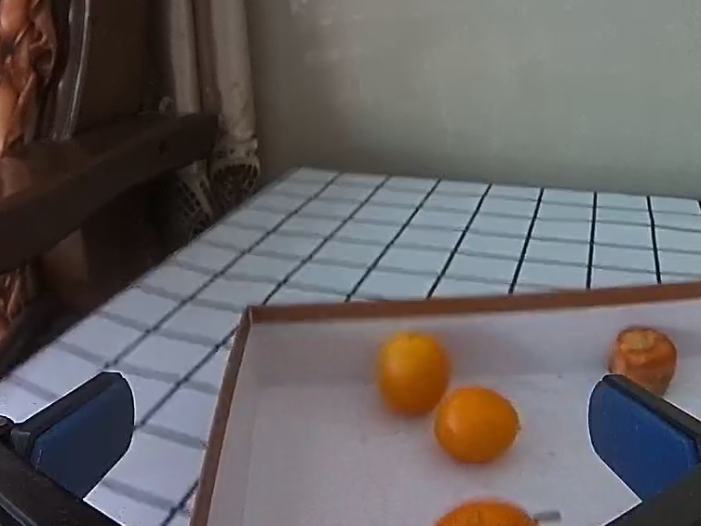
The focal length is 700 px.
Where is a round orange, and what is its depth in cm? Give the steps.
Pixel: (475, 428)
Endpoints: (476, 386), (476, 463)
Apparent span = 463 - 386 = 77 px
Real span ~ 3.2 cm
Distance = focal length * real span / apparent span = 700 * 3.2 / 77 = 29.1 cm
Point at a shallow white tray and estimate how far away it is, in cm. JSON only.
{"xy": [315, 478], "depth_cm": 27.3}
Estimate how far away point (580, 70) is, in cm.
61.3
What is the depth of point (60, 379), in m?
0.343
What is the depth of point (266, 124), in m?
0.739
